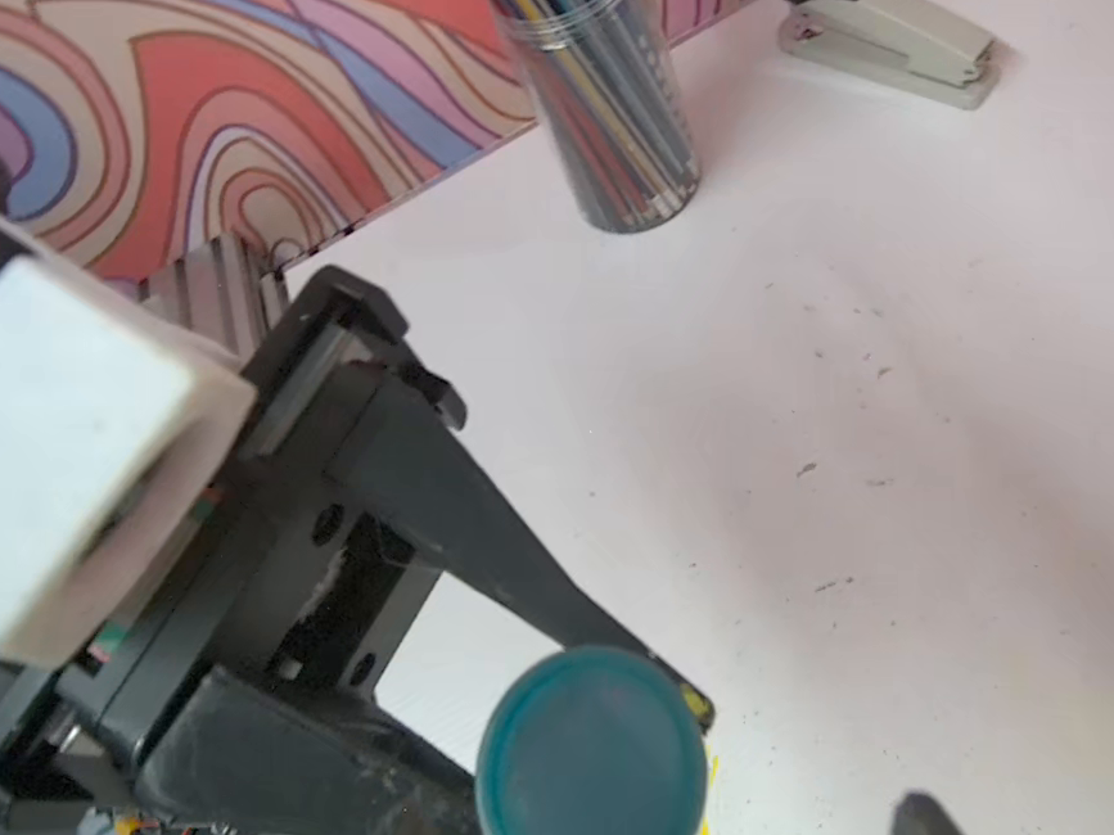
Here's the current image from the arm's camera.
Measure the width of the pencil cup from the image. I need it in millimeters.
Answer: 75
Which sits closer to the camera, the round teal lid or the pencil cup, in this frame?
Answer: round teal lid
